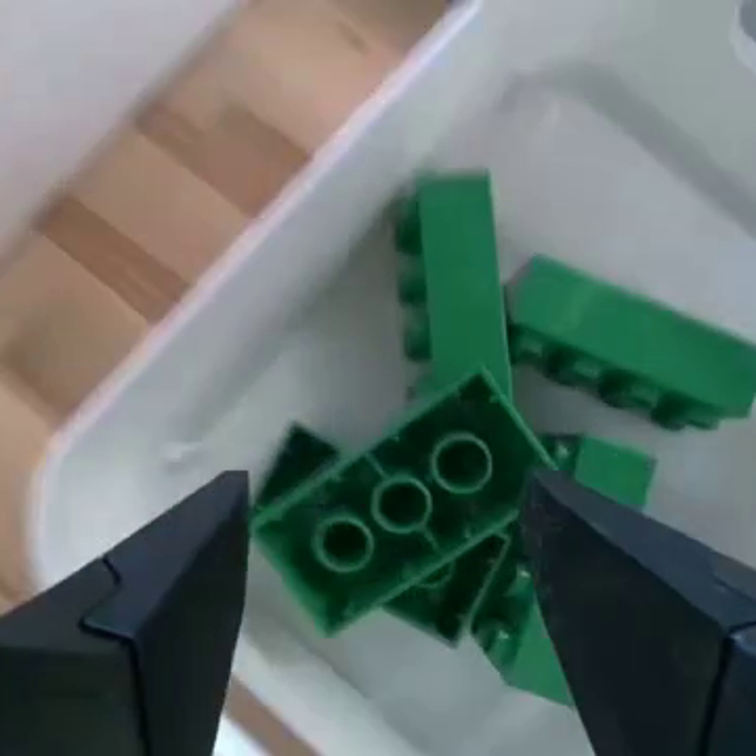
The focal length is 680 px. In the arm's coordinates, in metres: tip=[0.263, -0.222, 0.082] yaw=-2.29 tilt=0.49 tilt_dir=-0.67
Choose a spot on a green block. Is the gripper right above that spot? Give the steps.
Green block: at (673, 368)
Going straight down, the gripper lands at: (379, 486)
Offset right in the picture ≈ 0.075 m
Offset up in the picture ≈ 0.028 m
Picture right, in the arm's axes = (cos(yaw), sin(yaw)) = (cos(-2.29), sin(-2.29)) = (-0.659, -0.752)
Picture up, in the arm's axes = (-sin(yaw), cos(yaw)) = (0.752, -0.659)
Move = offset right × picture right + offset up × picture up = 0.075 × (-0.659, -0.752) + 0.028 × (0.752, -0.659) = (-0.028, -0.075) m
Target = tip + move = (0.263, -0.222) + (-0.028, -0.075) = (0.235, -0.297) m
Length of the move = √((-0.028)² + (-0.075)²) = 0.080 m
Lined up (within 0.02 m)? 0.080 ≥ 0.02, so no
